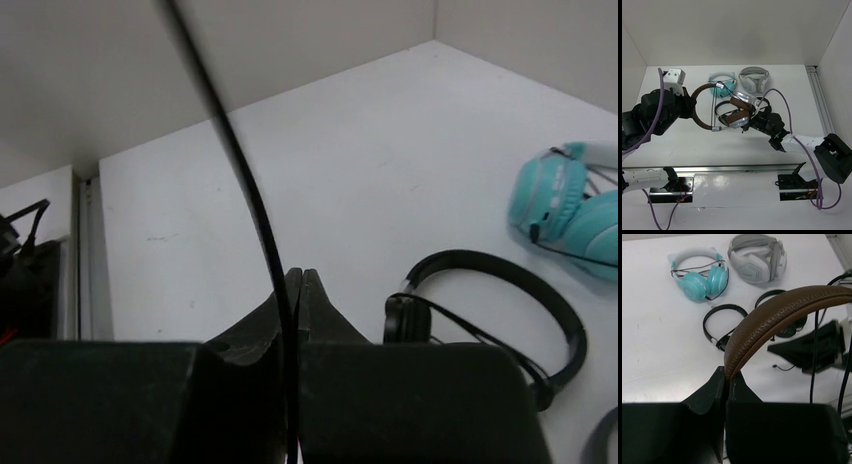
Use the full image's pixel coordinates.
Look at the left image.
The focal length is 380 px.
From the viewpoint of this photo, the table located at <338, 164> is 21 in away.
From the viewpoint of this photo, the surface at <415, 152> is 21 in away.
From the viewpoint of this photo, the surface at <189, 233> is 19 in away.
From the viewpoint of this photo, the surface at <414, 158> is 20 in away.
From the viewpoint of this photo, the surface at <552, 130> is 20 in away.
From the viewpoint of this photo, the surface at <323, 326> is 3 in away.
